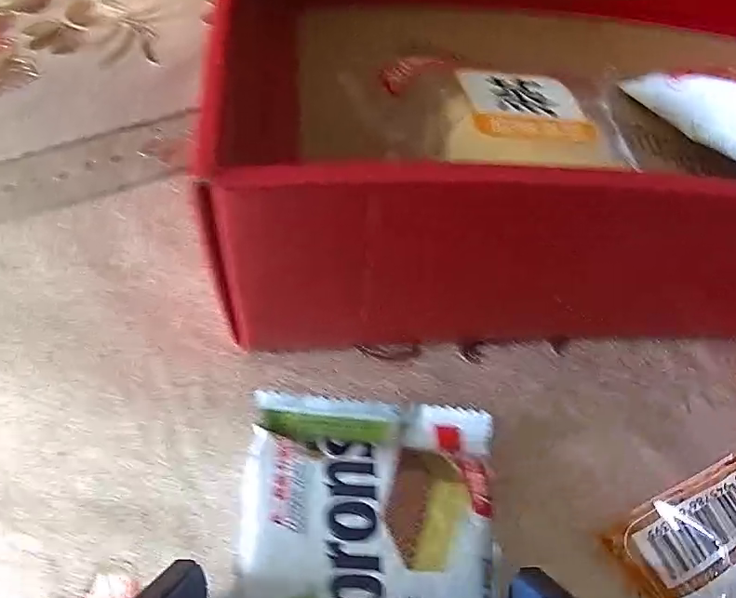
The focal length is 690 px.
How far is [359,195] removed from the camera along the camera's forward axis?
0.141m

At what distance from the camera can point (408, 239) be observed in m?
0.155

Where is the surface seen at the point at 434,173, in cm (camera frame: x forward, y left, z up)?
(14.0, -1.3, 2.6)

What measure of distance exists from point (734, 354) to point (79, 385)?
201mm

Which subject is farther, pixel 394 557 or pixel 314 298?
pixel 314 298

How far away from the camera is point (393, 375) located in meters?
0.191

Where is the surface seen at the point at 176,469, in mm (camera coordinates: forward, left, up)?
(172, 50, -43)

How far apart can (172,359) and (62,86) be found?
0.478ft

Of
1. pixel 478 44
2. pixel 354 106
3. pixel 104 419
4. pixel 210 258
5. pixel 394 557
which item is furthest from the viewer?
pixel 478 44

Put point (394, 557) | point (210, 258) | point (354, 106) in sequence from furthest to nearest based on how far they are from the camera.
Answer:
point (354, 106) > point (210, 258) > point (394, 557)

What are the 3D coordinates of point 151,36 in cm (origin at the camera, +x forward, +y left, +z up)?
(27.9, 9.2, 11.7)

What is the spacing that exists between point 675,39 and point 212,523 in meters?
0.293

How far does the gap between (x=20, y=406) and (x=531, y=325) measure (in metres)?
0.146

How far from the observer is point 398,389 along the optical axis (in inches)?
7.44

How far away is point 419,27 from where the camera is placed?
0.930 feet

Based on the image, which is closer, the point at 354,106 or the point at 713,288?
the point at 713,288

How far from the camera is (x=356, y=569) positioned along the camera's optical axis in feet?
0.440

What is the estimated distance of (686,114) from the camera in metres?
0.232

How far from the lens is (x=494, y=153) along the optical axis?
0.176 metres

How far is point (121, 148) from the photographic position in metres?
0.238

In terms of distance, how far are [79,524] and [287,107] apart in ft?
0.511

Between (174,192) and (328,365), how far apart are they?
0.084m

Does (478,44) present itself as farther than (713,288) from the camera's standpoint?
Yes
